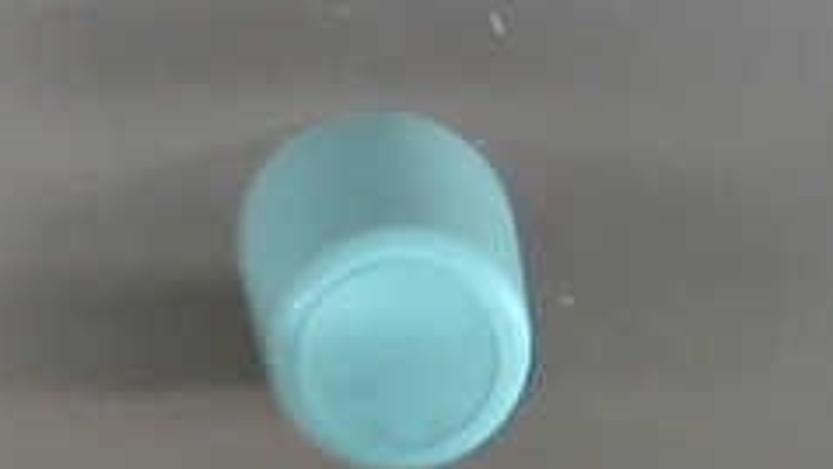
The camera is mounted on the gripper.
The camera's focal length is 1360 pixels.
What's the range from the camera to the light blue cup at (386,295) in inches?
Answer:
11
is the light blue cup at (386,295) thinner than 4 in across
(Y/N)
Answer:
Y.
